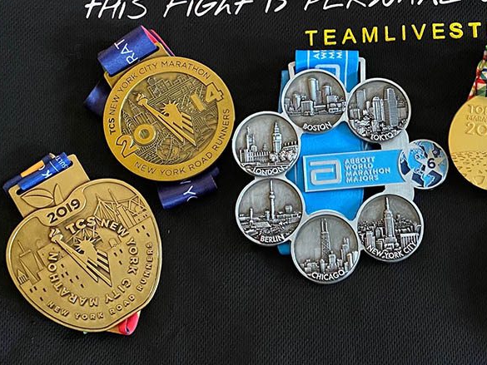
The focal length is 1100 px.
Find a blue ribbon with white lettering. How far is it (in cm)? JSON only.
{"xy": [328, 138], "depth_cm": 62.5}
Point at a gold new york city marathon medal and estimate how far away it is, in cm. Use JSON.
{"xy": [84, 250], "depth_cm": 61.2}
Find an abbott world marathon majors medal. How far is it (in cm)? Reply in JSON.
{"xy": [334, 169], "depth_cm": 62.0}
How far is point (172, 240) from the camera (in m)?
0.623
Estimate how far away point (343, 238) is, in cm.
61.3
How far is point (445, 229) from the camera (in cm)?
62.0
